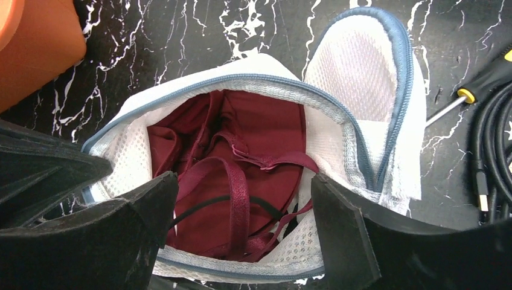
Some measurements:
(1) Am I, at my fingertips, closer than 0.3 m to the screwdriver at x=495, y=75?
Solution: yes
